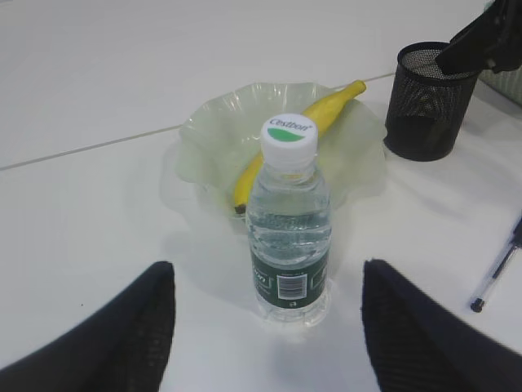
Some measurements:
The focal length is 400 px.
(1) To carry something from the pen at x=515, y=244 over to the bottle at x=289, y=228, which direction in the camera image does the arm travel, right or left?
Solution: Left.
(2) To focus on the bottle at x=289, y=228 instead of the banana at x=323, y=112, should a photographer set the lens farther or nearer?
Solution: Nearer.
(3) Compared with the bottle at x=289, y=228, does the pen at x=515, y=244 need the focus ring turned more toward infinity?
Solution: Yes.
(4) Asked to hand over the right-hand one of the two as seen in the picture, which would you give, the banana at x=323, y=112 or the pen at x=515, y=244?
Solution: The pen.
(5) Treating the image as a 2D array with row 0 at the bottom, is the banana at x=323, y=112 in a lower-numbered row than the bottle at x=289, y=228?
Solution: No.
